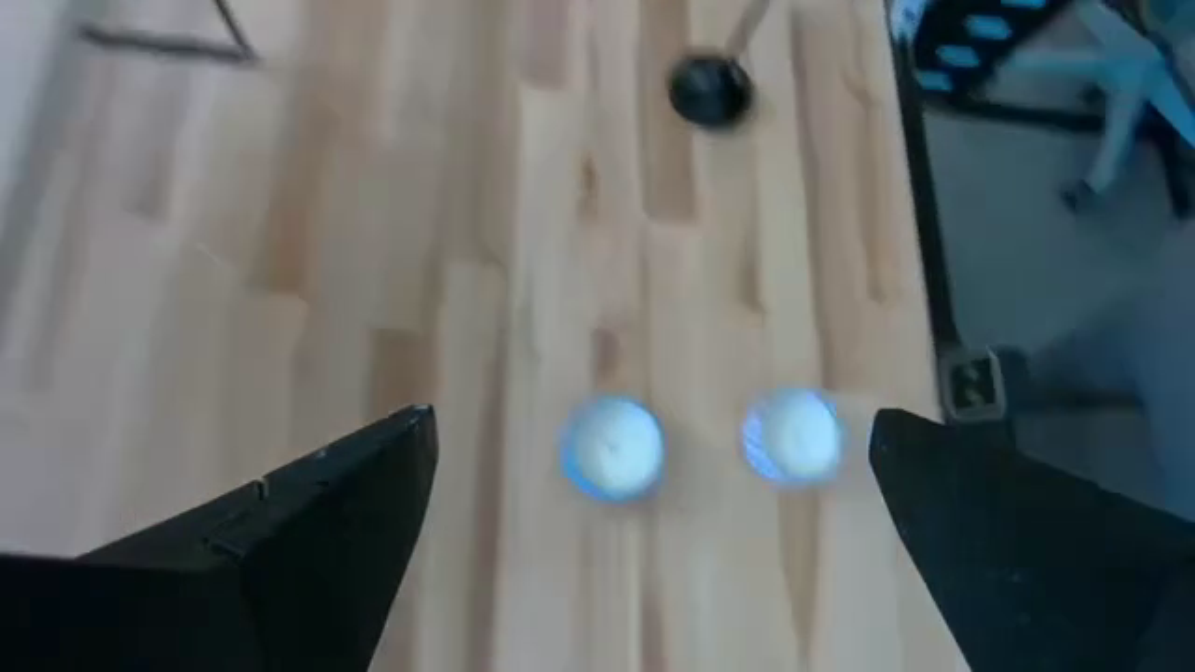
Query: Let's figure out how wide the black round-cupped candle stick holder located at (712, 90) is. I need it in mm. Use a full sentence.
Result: Edge to edge, the black round-cupped candle stick holder located at (712, 90) spans 67 mm.
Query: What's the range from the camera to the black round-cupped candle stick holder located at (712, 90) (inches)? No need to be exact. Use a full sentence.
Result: Relative to the camera, the black round-cupped candle stick holder located at (712, 90) sits at a depth of 18 in.
